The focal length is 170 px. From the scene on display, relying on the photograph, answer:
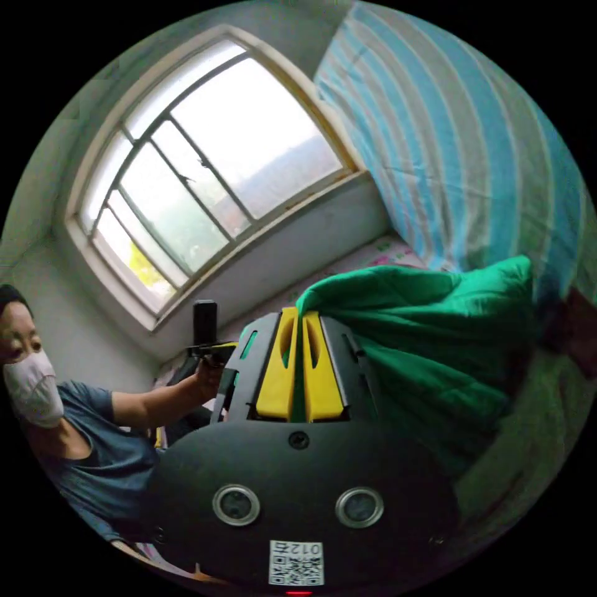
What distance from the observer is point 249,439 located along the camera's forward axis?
0.139 feet

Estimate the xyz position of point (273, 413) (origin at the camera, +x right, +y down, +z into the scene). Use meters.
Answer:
(-0.009, 0.041, 0.056)

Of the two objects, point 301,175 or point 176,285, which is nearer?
point 301,175

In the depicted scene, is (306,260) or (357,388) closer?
(357,388)

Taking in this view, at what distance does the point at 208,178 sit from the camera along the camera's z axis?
78.0 cm

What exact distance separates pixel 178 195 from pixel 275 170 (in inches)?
25.09

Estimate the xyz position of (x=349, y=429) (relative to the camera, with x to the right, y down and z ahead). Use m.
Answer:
(0.016, 0.040, 0.046)

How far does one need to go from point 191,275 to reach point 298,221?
2.978 ft

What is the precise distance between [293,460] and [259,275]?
103.2 cm

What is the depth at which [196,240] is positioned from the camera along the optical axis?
102.0 centimetres

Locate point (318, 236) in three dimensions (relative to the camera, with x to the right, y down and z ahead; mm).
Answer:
(102, -359, 894)

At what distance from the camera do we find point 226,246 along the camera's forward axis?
1.029m

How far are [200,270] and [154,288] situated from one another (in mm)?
605

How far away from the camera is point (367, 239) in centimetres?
91.4

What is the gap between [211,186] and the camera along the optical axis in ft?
2.662

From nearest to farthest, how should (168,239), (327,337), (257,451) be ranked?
(257,451) → (327,337) → (168,239)

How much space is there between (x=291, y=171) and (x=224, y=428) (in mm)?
1100

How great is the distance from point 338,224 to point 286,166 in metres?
0.450

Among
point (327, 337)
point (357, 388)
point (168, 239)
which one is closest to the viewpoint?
point (357, 388)

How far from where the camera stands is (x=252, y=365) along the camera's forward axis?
0.239 ft

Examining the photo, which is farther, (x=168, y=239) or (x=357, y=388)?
(x=168, y=239)

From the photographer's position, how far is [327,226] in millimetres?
863

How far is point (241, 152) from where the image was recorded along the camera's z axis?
0.720 metres
